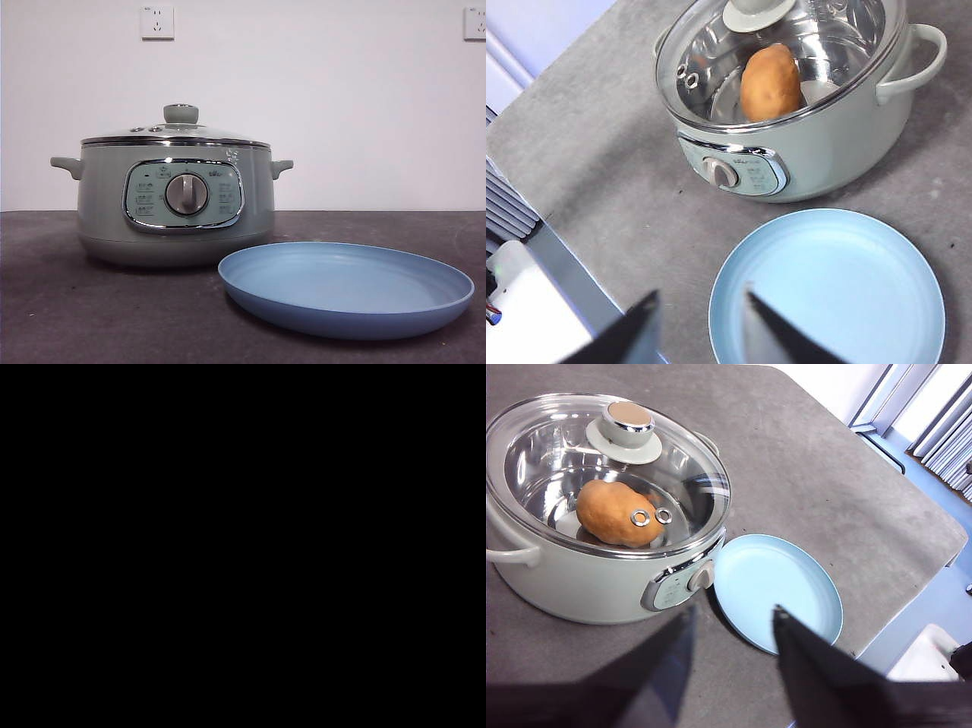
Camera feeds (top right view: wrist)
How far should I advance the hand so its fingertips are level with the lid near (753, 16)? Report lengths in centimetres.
30.0cm
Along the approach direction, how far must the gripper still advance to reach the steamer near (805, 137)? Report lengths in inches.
9.4in
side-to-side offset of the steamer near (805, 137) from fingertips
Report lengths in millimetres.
right: 89mm
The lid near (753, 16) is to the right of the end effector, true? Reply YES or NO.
YES
